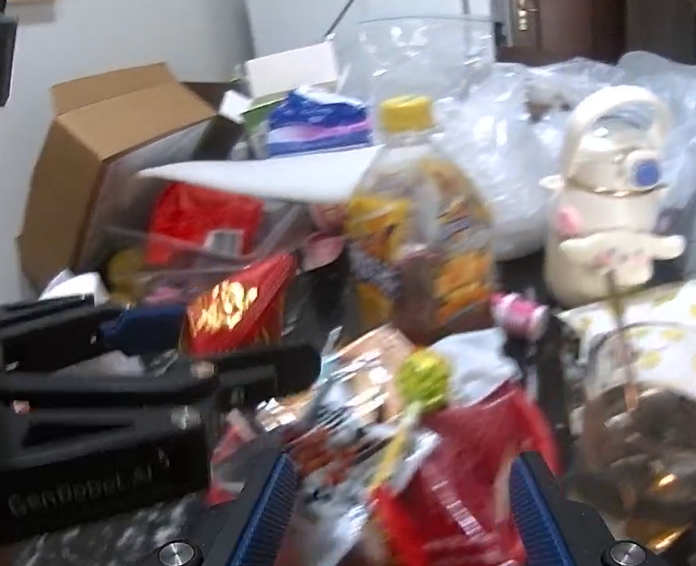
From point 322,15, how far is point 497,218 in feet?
2.341

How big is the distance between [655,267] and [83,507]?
0.392 metres

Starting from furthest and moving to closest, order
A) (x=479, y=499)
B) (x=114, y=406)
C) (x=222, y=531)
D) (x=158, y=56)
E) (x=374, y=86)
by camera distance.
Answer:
(x=158, y=56) > (x=374, y=86) > (x=479, y=499) > (x=114, y=406) > (x=222, y=531)

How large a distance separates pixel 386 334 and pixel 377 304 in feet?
0.260

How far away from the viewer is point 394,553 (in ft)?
0.531

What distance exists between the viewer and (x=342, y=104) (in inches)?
21.62

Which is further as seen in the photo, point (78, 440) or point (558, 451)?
point (558, 451)

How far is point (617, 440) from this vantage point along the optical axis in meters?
0.165

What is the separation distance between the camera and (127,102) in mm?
502

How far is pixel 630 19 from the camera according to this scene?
268.9cm

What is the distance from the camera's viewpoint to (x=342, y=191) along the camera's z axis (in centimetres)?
37.5

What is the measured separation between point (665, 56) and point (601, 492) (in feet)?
10.744

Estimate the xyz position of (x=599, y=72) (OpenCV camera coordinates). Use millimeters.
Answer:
(368, -334, 608)

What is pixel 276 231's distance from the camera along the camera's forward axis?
1.619ft

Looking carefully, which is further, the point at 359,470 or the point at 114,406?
the point at 359,470

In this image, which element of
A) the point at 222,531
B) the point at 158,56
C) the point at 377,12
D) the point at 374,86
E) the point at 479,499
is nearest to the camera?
the point at 222,531

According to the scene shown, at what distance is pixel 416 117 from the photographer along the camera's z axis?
26.7 cm

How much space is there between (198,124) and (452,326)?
0.449m

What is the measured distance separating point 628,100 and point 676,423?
0.223 m

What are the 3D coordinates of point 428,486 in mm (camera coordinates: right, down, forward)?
(32, 83, 182)

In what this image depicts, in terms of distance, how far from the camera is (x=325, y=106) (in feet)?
1.829

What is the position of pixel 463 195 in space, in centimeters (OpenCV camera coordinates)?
(6.7, -5.2, 27.3)

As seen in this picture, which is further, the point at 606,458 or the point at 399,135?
the point at 399,135
